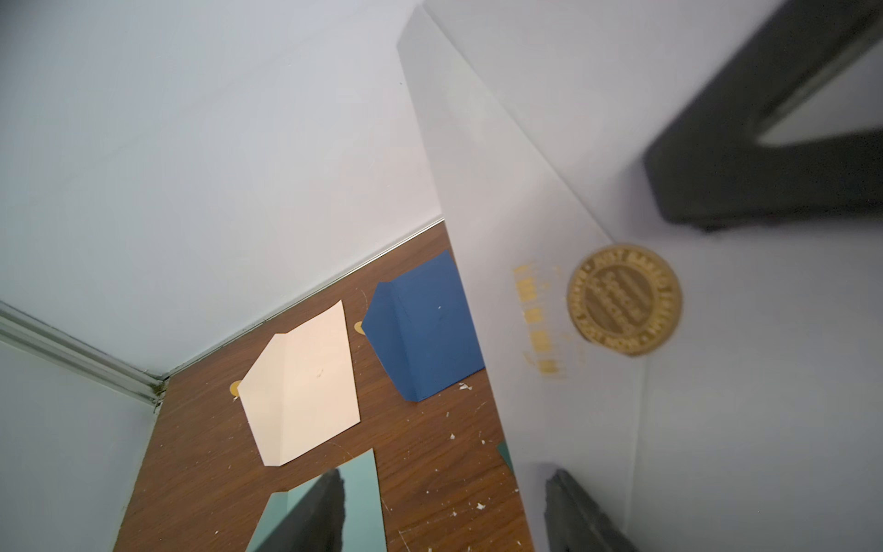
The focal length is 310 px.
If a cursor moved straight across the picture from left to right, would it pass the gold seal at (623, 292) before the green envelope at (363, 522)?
no
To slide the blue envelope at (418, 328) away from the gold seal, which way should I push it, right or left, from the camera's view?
left
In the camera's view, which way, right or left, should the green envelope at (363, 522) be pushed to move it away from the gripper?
left
